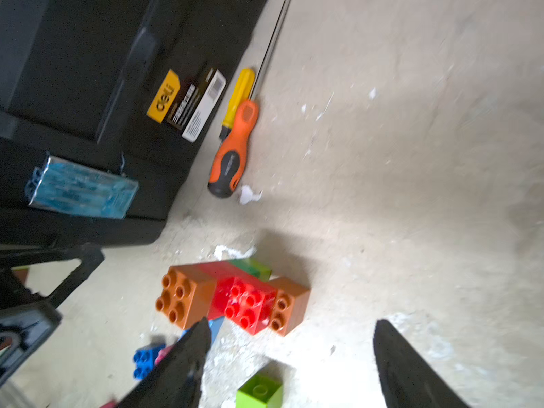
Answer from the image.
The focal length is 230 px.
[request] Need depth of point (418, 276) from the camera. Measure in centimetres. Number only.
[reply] 17.6
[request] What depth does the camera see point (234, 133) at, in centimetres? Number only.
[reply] 26.3
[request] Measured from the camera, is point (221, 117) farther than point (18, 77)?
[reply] yes
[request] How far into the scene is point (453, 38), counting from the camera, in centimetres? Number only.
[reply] 18.6
